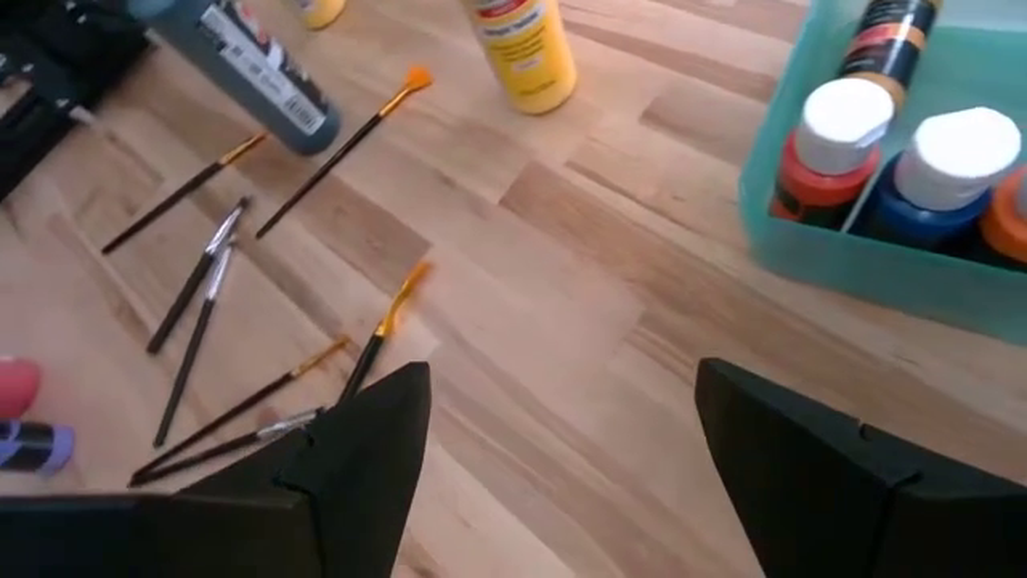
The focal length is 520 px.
1. Picture this frame reflected across its horizontal center line. On which side of the small yellow-and-orange bottle at <519, 24>, left or right, does the white-capped blue bottle at <212, 29> land? Format: JSON
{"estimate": "left"}
2. Towing the white-capped blue bottle at <212, 29> and the white cap at <851, 106> away from the lens together, is the white cap at <851, 106> the trailing one? Format: JSON
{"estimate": "yes"}
3. Suppose both were swapped for identical balls at the same spots. Which ball would appear larger, the small yellow-and-orange bottle at <519, 24> or the white cap at <851, 106>? Format: JSON
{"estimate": "the white cap"}
4. Which direction, right or left, is a sideways-moving arm going if it passes over the white-capped blue bottle at <212, 29> before the white cap at <851, 106>? Format: JSON
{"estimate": "right"}
5. Left or right: which direction should I push the white cap at <851, 106> to widen its gap from the photo's centre line? Format: JSON
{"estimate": "right"}
